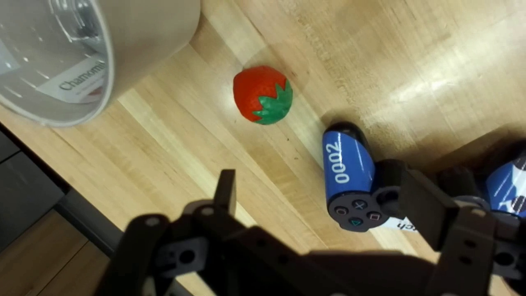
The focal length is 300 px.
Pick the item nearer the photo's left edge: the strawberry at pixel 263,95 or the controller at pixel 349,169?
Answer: The strawberry.
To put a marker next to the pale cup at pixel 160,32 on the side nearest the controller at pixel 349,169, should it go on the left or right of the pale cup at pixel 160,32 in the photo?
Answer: Right.
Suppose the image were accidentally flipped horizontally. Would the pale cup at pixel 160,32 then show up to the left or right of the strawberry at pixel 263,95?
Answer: Right.
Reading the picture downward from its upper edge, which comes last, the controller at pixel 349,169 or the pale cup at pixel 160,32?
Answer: The controller.
